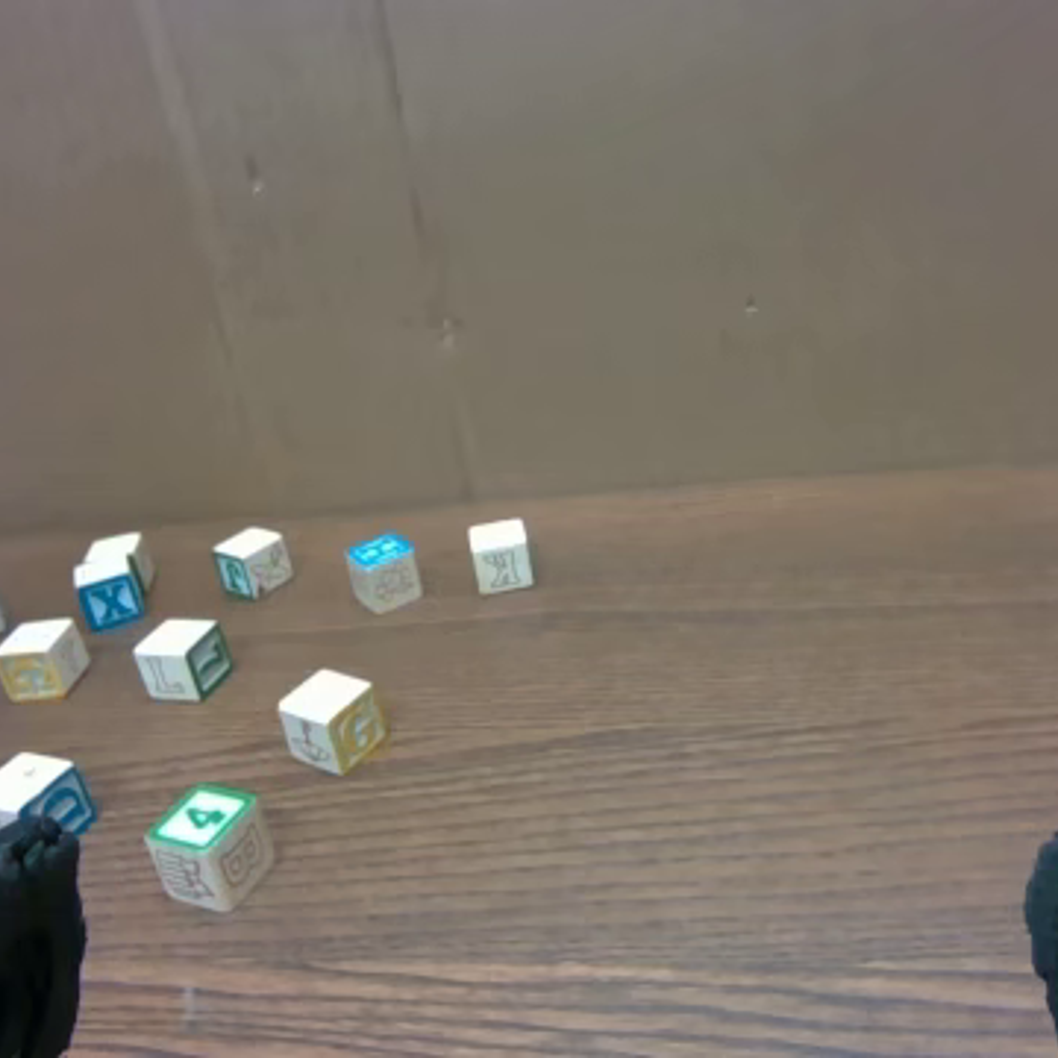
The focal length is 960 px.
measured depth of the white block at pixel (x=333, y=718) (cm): 39.5
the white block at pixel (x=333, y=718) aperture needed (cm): 4.5
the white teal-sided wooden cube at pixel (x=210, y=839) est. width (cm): 4.6
